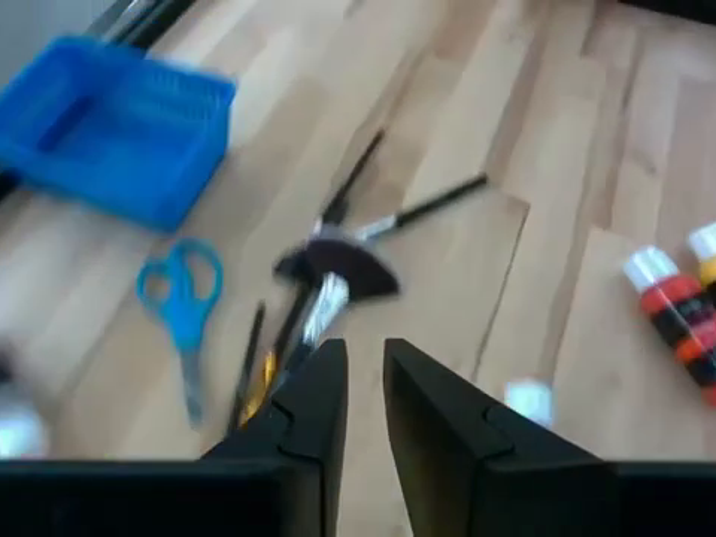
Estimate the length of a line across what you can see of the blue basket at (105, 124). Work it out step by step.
Physical size ≈ 15.5 cm
Edge pixels: (5, 88), (217, 164)
Apparent size = √((217 − 5)² + (164 − 88)²) = 225 px
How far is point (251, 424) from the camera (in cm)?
6.7
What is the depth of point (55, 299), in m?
0.32
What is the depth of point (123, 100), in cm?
38.8
